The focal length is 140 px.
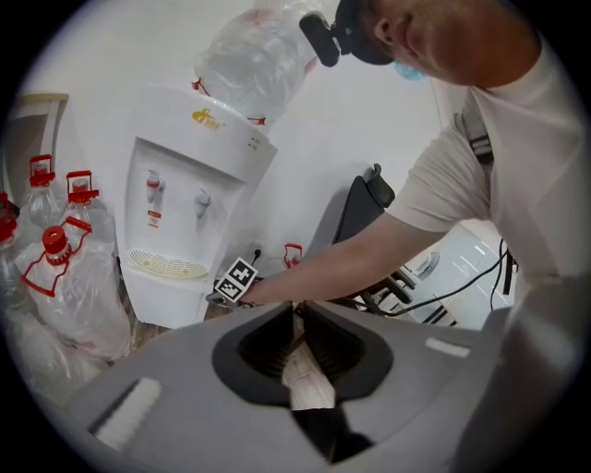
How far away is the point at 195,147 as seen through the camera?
19.1 centimetres

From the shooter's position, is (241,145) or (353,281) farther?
(353,281)

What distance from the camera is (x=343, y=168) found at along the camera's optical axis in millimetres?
682

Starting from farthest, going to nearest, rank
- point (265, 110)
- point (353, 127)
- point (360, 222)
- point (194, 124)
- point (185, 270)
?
point (360, 222)
point (353, 127)
point (185, 270)
point (265, 110)
point (194, 124)

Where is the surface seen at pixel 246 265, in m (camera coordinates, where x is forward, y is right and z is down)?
(0.348, -0.135, 0.079)

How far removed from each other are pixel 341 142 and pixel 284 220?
0.486 m

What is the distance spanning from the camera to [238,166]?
247mm

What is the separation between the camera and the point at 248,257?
0.768m

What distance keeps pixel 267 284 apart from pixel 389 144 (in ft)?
3.363

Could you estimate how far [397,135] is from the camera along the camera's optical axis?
67.9 cm

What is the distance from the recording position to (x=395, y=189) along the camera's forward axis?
0.956 meters

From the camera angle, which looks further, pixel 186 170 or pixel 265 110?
pixel 265 110

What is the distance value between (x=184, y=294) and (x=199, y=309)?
13.0cm

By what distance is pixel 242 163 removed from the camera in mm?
246

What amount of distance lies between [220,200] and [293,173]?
40.1 centimetres

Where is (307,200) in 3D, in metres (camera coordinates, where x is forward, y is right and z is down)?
(0.709, 0.049, -0.185)

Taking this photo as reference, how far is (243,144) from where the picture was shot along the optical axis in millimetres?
225
